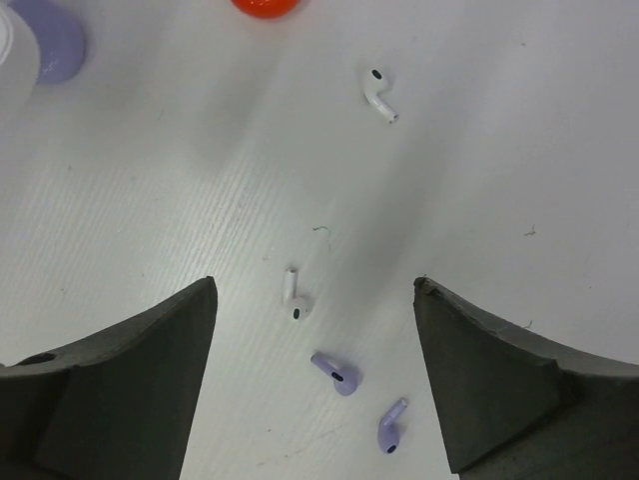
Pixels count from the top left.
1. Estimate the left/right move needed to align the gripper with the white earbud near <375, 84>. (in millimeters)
Centering the tool tip on the white earbud near <375, 84> calls for a sideways translation of 35 mm right.
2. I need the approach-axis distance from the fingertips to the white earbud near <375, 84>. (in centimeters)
The axial distance from the jaws to the white earbud near <375, 84> is 13.2 cm.
